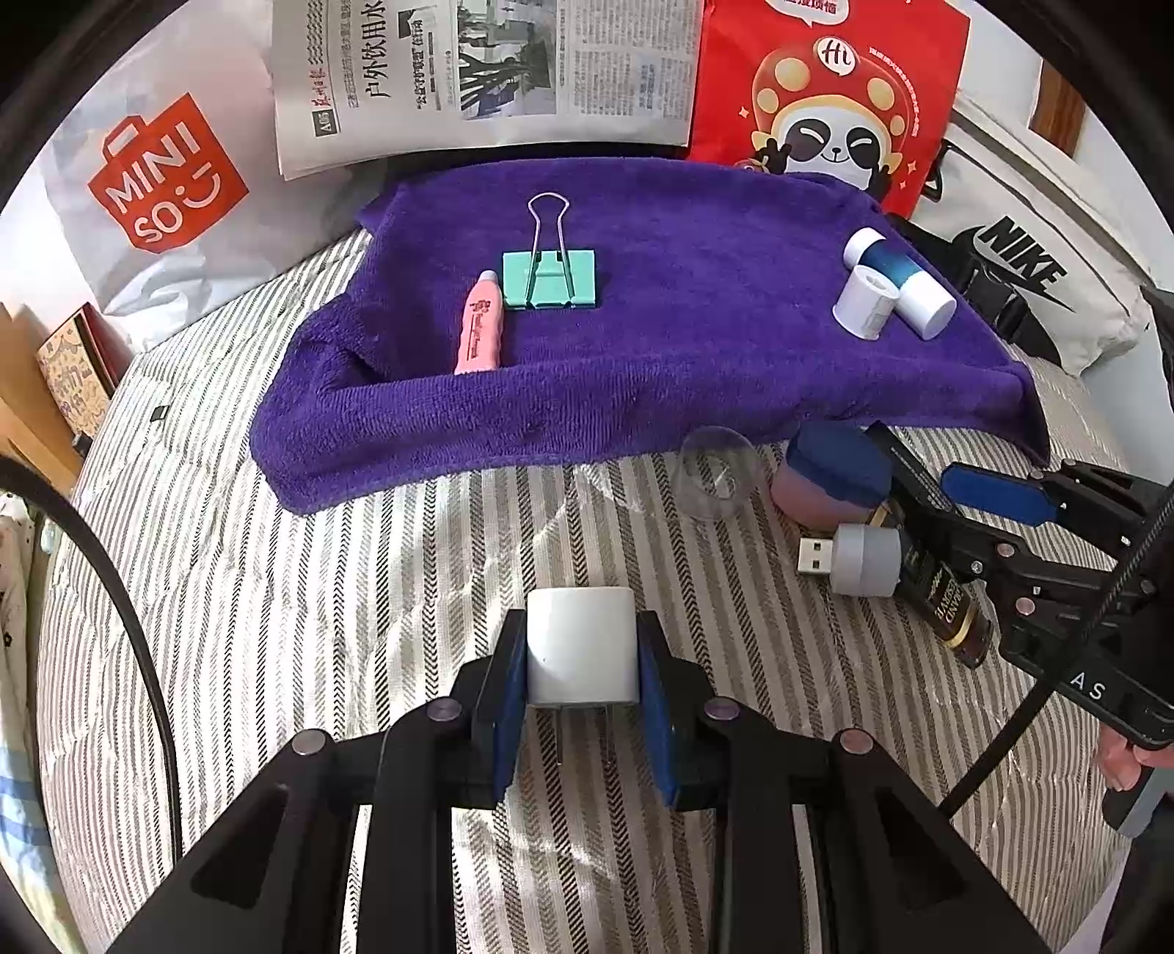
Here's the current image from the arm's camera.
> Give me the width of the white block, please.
26 mm
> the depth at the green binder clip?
181 mm
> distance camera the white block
104 mm
